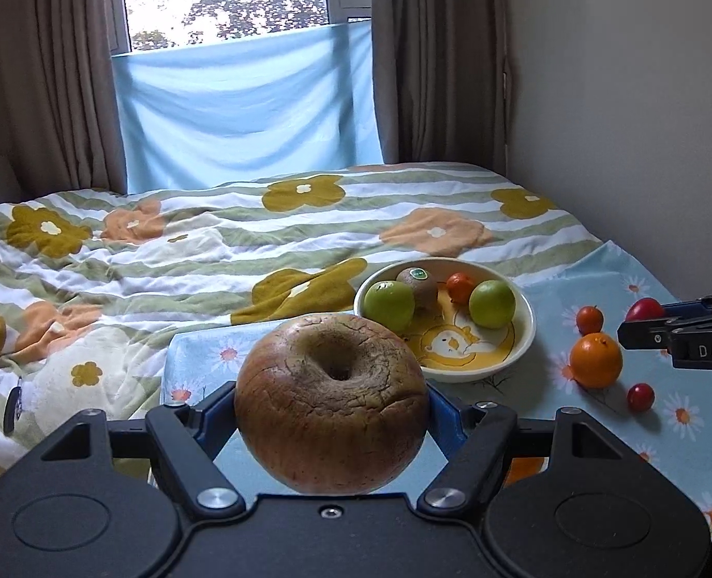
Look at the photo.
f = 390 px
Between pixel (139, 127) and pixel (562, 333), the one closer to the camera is pixel (562, 333).
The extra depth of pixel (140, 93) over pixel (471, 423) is 118.7cm.
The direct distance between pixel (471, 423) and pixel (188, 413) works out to 8.1cm.
